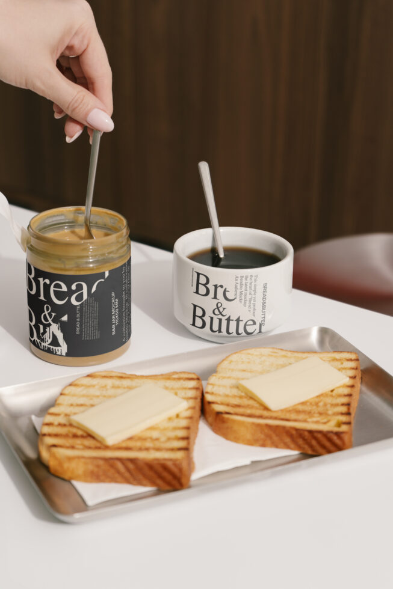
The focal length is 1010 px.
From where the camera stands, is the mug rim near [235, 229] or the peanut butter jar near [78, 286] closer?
the peanut butter jar
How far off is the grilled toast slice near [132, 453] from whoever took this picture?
approximately 0.619 metres
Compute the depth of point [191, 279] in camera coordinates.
approximately 0.772 metres
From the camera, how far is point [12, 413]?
approximately 0.683 metres
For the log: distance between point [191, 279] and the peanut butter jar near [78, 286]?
approximately 0.096 metres
